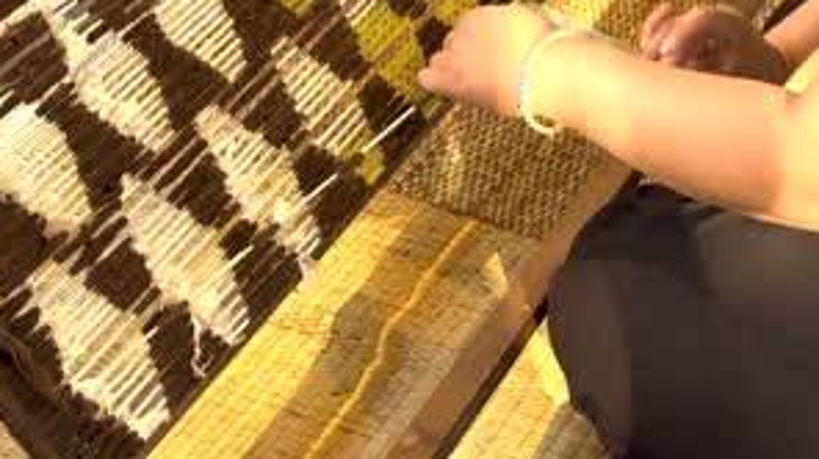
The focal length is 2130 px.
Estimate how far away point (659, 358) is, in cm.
160.5
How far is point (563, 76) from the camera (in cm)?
150.9
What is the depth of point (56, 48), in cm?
145.3
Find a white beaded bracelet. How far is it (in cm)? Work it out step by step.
Pixel: (527, 81)
Edges: (529, 125), (554, 31)
Span in the image = sqrt((554 - 529)**2 + (125 - 31)**2) = 97 px
Physical span ~ 7.0 cm
Depth = focal length * physical span / span in the image = 2130 * 7.0 / 97 = 153.7 cm
